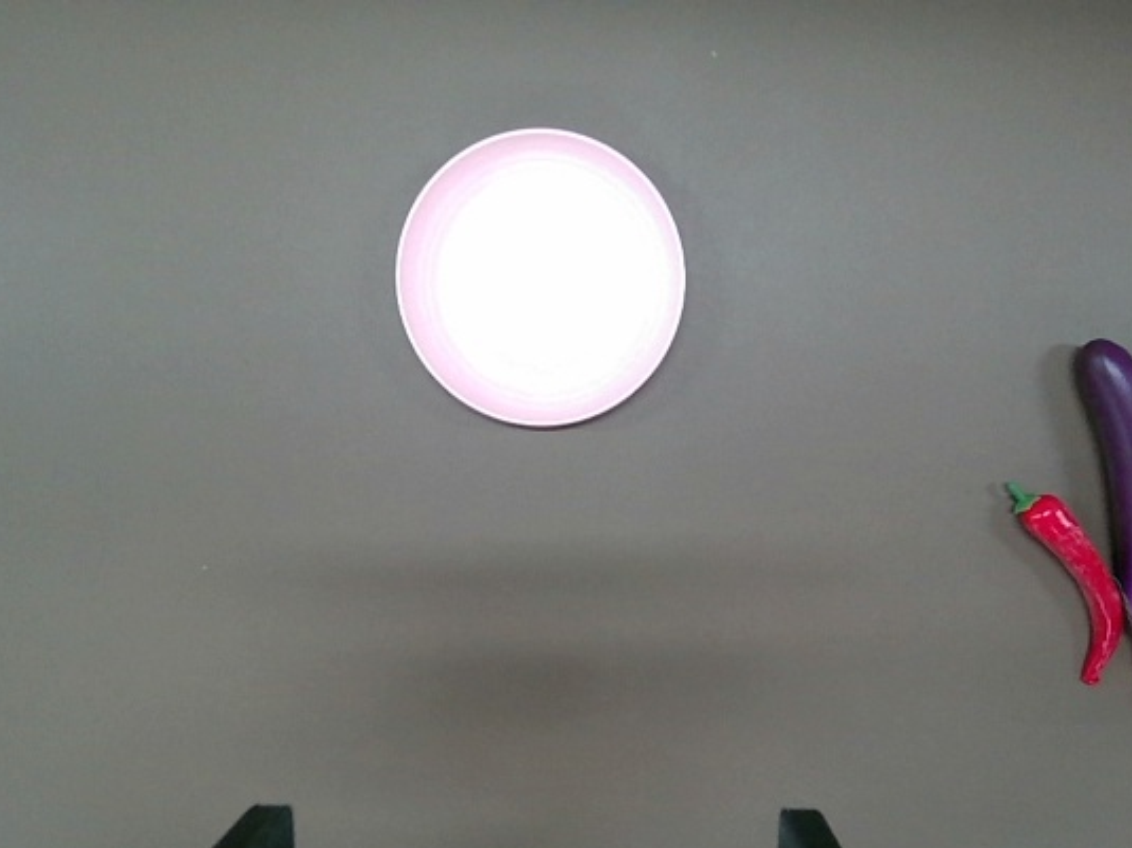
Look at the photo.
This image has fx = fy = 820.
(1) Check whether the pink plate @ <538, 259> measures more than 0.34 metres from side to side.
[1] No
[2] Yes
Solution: 1
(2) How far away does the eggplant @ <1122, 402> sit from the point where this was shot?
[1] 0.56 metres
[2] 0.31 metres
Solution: 1
